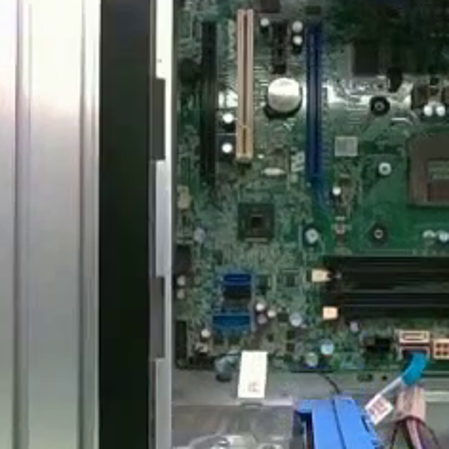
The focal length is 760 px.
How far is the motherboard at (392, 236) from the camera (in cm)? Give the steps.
True size ≈ 21.3 cm
Endpoints: (390, 366), (396, 4)
Apparent size = √((396 − 390)² + (366 − 4)²) = 362 px
Distance from the camera = focal length × true size ÷ apparent size = 760 × 21.3 ÷ 362 = 44.7 cm
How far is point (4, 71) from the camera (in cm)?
45.6
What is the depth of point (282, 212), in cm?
44.3
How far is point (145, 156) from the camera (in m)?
0.285
